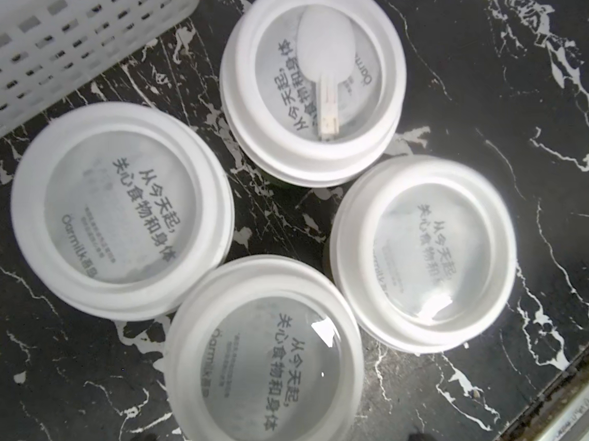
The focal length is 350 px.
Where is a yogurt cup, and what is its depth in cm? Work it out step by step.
Position in the image: (122, 202)
Edge pixels: (42, 130), (194, 284)
Size in the image = √((194 - 42)² + (284 - 130)²) = 216 px
Real size ≈ 7.5 cm
Depth = focal length · real size / size in the image = 350 · 7.5 / 216 = 12.2 cm
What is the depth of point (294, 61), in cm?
13.3
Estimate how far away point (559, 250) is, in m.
0.22
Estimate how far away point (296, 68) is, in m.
0.13
